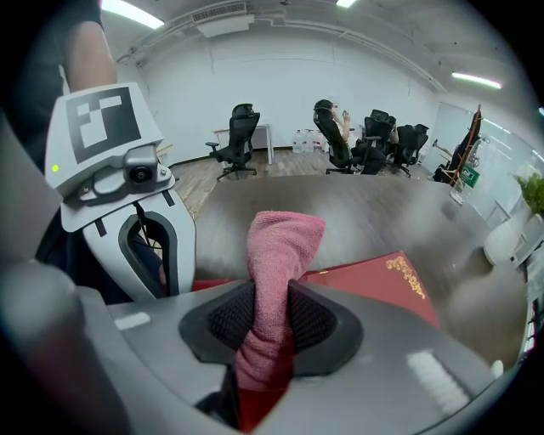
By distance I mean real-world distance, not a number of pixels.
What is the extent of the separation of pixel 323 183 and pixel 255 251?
0.934 feet

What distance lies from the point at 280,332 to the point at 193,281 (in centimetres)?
8.2

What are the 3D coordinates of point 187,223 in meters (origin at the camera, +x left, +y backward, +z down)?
(0.077, -0.104, 0.004)

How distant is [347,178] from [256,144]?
8.963ft

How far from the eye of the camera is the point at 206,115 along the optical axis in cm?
222.7

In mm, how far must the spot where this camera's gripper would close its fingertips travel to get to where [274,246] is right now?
30

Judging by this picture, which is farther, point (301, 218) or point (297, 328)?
point (301, 218)

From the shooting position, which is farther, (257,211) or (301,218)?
(257,211)

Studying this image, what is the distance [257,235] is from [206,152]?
11.569ft

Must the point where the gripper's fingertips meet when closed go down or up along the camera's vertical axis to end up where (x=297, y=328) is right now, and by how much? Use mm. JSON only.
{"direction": "down", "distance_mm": 30}

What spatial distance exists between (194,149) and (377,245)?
373.0cm

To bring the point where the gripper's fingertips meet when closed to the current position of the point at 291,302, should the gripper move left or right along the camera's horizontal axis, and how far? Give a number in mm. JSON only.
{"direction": "right", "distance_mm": 22}

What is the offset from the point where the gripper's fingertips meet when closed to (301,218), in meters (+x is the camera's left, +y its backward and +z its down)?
(-0.034, -0.012, -0.052)

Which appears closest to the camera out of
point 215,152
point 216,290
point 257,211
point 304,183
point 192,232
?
point 216,290

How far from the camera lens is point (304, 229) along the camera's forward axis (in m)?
0.11

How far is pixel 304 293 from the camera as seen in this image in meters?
0.08

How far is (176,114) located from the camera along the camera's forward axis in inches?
82.08

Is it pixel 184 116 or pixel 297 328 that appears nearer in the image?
pixel 297 328

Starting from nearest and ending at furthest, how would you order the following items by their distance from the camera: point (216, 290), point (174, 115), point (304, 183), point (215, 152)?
point (216, 290) < point (304, 183) < point (215, 152) < point (174, 115)

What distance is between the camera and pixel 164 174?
3.55 inches

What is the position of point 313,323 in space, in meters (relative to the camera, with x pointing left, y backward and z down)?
(-0.025, -0.064, 0.064)

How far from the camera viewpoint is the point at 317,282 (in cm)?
10.9

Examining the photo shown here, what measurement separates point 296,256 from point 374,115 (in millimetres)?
3471

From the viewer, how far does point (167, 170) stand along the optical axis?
0.09 metres

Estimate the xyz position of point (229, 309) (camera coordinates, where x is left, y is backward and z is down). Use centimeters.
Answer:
(2.6, -6.6, 5.5)

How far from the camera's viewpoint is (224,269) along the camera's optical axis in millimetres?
170

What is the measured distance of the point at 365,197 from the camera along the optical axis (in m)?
0.27
